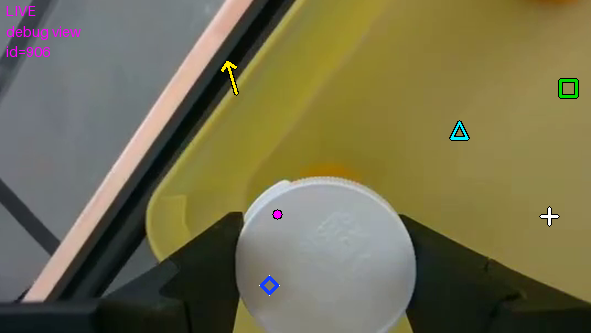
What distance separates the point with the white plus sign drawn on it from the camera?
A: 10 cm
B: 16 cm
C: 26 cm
B: 16 cm
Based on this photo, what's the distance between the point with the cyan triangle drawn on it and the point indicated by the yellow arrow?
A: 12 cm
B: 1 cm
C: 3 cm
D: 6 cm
A: 12 cm
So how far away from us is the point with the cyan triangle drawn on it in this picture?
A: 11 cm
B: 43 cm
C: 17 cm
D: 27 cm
C: 17 cm
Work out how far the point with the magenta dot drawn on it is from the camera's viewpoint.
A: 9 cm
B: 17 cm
A: 9 cm
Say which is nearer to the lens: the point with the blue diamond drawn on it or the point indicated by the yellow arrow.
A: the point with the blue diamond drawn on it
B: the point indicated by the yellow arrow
A: the point with the blue diamond drawn on it
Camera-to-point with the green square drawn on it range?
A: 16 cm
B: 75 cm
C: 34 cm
A: 16 cm
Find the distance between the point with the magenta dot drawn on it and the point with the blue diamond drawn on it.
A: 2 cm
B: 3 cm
A: 2 cm
